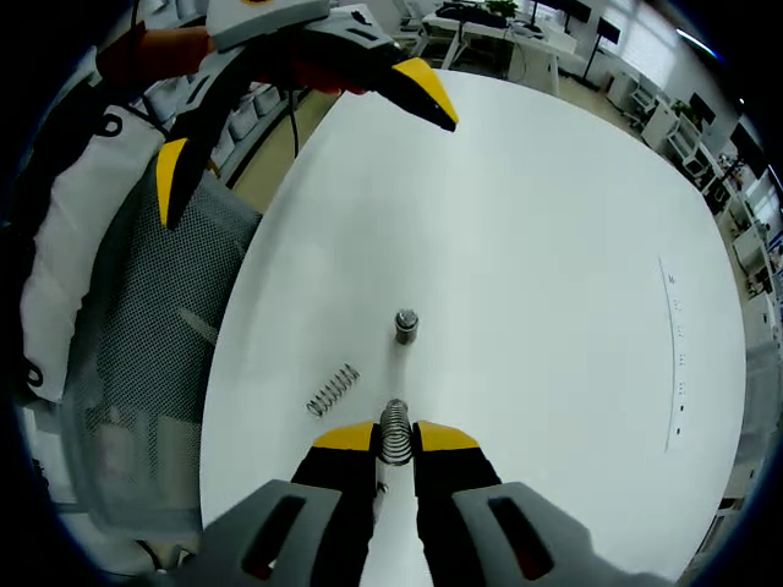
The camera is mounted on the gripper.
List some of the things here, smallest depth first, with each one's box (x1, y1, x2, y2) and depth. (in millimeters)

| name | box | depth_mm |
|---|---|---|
| metal cylinder | [394, 309, 420, 345] | 164 |
| white desk | [201, 72, 745, 586] | 232 |

